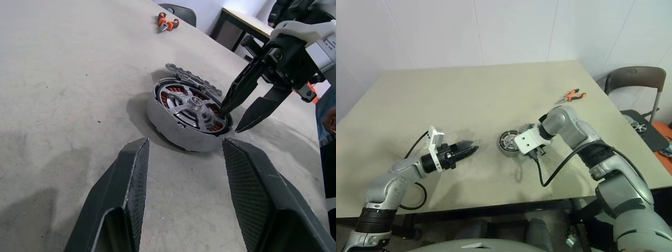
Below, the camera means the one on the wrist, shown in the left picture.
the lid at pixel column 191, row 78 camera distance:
28.6 centimeters
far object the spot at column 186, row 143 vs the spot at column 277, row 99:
The spot at column 277, row 99
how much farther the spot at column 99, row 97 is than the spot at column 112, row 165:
12.3 centimeters
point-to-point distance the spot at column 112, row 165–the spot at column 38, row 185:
7.4 centimeters
